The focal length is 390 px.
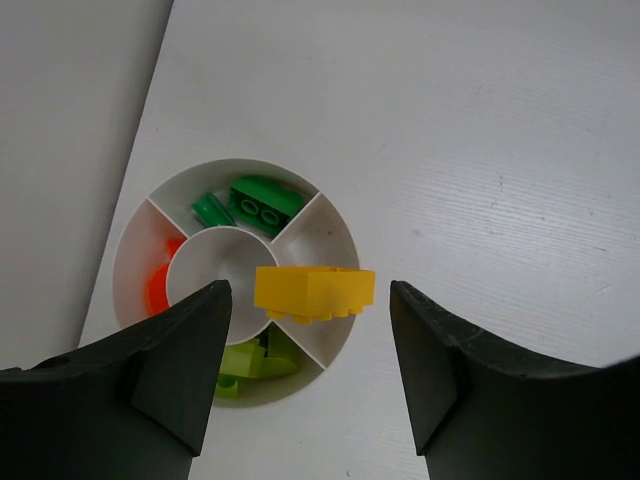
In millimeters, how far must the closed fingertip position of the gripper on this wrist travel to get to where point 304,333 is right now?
97

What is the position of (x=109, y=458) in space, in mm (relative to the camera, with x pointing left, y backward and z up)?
(39, -70, -39)

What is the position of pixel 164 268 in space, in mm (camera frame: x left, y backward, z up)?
(110, -271, -16)

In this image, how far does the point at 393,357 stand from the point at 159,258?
0.196m

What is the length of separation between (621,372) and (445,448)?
55 mm

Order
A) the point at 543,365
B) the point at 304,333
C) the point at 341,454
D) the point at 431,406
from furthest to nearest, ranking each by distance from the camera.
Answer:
the point at 341,454 > the point at 304,333 > the point at 431,406 > the point at 543,365

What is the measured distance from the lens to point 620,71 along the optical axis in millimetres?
321

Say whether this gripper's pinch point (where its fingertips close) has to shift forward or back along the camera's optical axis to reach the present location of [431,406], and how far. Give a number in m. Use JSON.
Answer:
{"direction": "back", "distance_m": 0.057}

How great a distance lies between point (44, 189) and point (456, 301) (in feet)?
1.171

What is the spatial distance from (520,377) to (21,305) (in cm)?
39.2

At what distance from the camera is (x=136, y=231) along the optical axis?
9.48 inches

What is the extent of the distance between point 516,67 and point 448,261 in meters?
0.172

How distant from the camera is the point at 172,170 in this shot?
32.6 centimetres

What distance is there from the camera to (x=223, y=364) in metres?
0.227

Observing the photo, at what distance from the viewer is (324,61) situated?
327mm

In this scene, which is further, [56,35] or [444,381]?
[56,35]

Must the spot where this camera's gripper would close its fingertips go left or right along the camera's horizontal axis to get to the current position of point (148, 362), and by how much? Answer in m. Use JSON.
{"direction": "left", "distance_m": 0.031}

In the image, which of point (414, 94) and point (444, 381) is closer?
point (444, 381)

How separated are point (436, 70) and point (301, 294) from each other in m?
0.249

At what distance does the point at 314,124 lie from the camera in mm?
325

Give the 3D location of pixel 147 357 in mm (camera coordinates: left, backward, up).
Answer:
(37, -82, -24)

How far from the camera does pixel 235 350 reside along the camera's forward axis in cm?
22.9

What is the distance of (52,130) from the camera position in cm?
32.9

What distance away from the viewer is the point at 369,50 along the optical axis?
0.326 meters

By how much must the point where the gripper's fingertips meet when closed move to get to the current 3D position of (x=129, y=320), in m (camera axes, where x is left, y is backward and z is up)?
(0.112, -0.088, -0.029)

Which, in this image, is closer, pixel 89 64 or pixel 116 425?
pixel 116 425

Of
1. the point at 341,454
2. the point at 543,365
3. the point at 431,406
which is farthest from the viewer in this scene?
the point at 341,454
